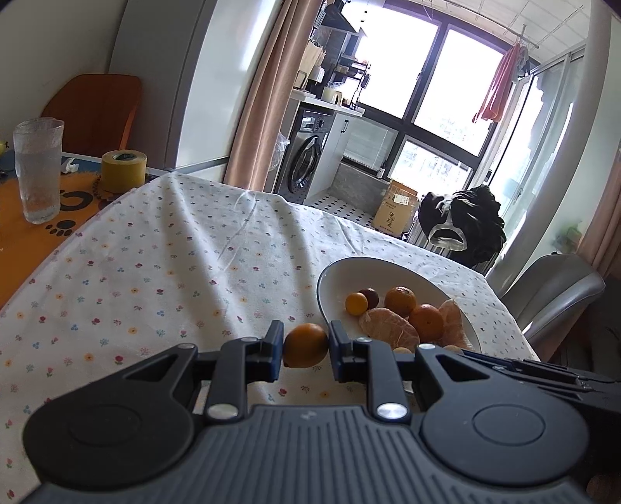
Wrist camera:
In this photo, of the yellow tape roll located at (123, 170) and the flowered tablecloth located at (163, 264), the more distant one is the yellow tape roll.
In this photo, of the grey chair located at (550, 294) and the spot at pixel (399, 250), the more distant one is the grey chair located at (550, 294).
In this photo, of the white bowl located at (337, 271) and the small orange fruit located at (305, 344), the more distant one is the white bowl.
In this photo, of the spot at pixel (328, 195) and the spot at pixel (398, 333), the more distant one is the spot at pixel (328, 195).
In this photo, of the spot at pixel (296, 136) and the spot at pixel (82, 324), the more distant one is the spot at pixel (296, 136).
